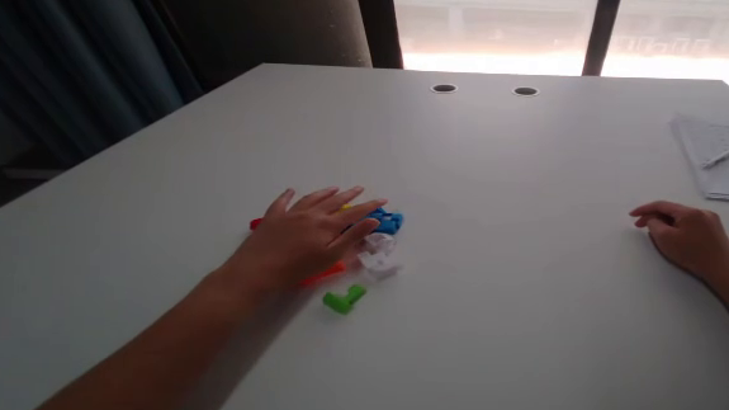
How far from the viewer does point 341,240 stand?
1.487ft

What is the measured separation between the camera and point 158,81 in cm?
180.5

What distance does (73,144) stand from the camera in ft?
7.387

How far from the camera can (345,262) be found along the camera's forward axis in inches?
19.11

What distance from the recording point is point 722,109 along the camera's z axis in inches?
25.00

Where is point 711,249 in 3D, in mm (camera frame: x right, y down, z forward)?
(357, 69, 342)

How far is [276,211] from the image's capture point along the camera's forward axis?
0.497 m

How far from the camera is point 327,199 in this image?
49.2 centimetres

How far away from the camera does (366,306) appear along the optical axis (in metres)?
0.441

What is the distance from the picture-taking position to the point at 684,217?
36.8 centimetres
